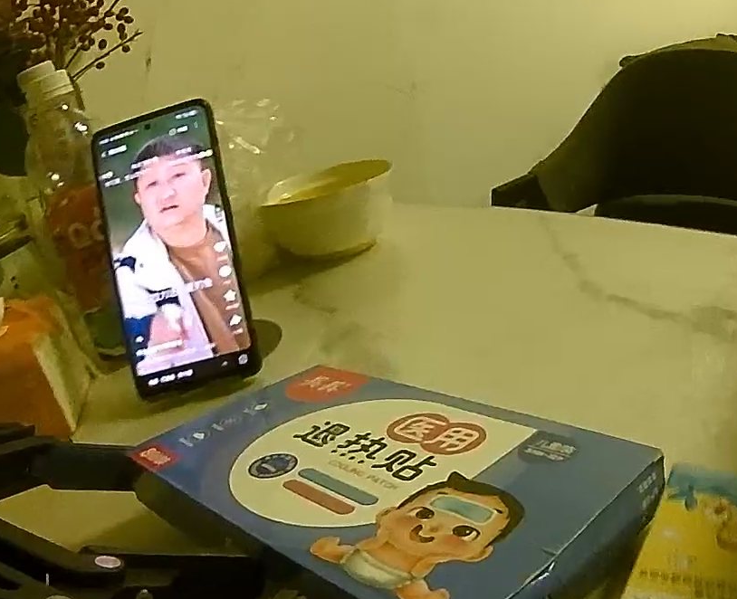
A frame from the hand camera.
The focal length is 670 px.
- Camera-to-pixel 483,357 range?
- 12.9 inches.
- Please determine how far apart pixel 655,184 and pixel 182,15 are.
- 31.6 inches.
- In three-dimensional space, how far apart are the white bowl @ 324,204 and pixel 352,192?
- 0.9 inches.
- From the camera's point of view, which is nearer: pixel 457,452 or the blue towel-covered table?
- I can't tell, because I don't see any blue towel-covered table.
